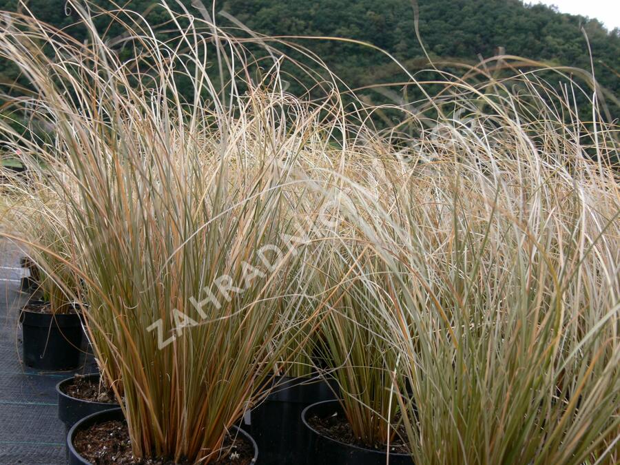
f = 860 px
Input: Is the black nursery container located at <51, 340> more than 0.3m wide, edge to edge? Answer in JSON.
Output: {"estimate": false}
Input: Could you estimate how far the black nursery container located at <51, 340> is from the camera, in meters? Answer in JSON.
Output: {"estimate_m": 2.11}
